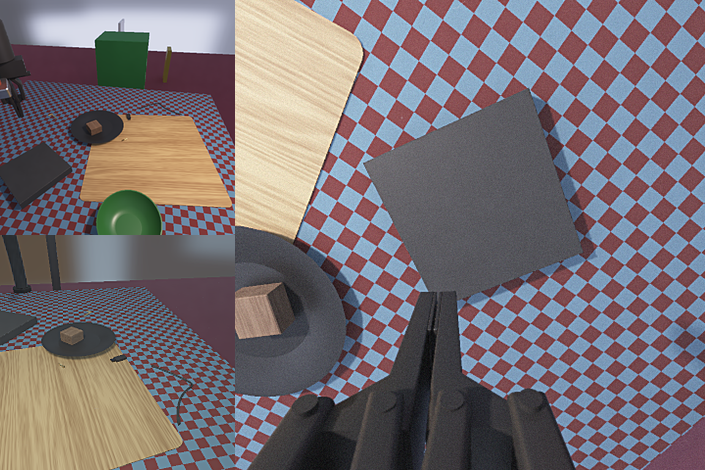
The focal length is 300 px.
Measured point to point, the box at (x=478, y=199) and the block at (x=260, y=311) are 26.9 cm apart.
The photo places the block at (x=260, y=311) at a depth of 32.9 cm.
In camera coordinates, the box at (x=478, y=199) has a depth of 30.9 cm.
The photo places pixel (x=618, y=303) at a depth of 38.0 cm.
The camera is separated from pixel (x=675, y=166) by 33.2 cm.
